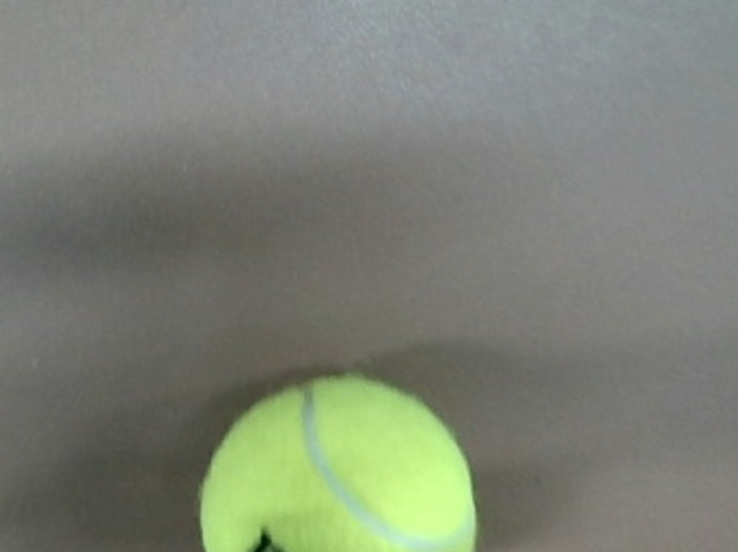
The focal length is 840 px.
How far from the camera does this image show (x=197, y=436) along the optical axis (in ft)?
0.77

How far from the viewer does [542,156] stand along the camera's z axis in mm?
219

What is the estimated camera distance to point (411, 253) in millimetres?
224

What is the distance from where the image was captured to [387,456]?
19.1 centimetres

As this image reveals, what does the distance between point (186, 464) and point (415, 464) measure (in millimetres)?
77

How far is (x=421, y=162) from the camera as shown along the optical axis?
0.22m

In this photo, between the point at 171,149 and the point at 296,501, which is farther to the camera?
the point at 171,149

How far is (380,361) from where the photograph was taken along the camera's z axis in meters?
0.23

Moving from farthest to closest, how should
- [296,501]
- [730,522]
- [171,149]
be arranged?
[730,522] > [171,149] > [296,501]

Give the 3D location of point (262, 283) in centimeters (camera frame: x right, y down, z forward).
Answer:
(-2.9, 0.2, 22.5)

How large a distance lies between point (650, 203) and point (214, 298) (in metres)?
0.12

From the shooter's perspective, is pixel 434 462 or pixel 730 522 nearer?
pixel 434 462

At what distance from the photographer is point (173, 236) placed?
222 mm

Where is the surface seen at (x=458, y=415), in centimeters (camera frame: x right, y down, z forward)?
(2.5, 3.9, 23.4)

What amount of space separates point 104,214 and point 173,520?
0.09 m

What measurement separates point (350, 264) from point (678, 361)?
9.5 cm

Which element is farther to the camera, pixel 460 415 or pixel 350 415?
pixel 460 415

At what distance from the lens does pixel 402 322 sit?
22.8 centimetres

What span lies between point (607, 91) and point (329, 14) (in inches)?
2.84

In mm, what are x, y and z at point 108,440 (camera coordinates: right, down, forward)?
(-74, 47, 234)

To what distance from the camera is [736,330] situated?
9.06 inches

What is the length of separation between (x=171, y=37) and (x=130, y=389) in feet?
0.31

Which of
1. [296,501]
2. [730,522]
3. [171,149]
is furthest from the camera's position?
[730,522]
